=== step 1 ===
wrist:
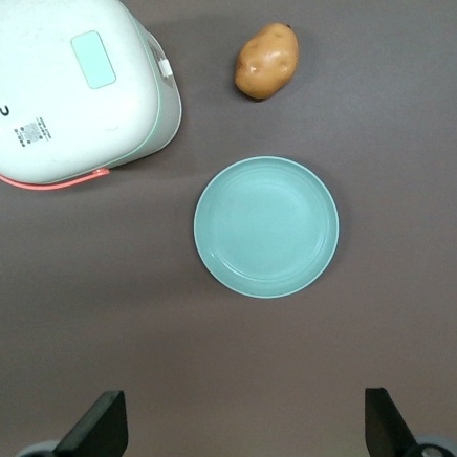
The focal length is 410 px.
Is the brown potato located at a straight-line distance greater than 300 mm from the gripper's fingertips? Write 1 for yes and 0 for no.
1
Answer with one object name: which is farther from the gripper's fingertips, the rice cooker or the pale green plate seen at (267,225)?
pale green plate
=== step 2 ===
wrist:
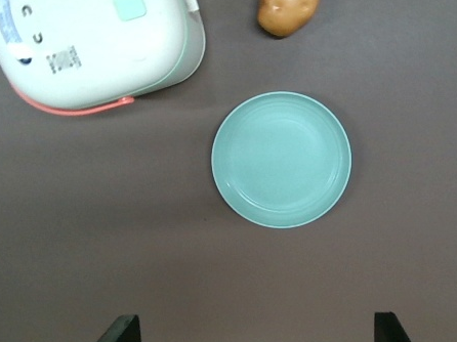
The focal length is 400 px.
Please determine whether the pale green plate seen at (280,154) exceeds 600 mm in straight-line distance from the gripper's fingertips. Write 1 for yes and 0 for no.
0
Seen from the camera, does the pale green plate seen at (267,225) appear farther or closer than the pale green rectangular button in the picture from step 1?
farther
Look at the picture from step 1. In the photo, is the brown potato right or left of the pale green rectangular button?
right
